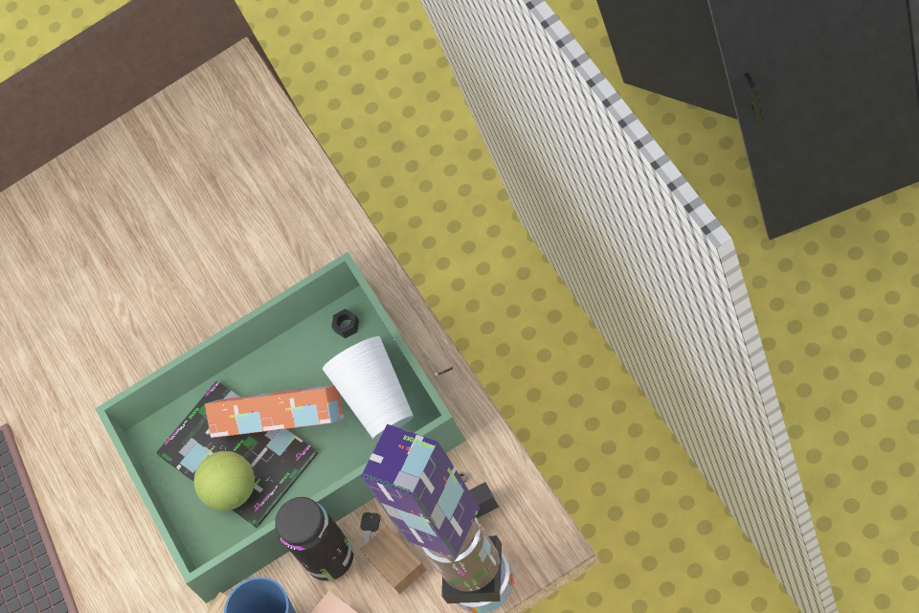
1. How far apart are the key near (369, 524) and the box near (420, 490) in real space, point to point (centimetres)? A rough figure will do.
about 44 cm
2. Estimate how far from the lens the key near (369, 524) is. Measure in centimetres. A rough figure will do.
about 285 cm
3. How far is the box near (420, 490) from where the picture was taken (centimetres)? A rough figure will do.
about 243 cm
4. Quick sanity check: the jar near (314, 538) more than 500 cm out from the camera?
no
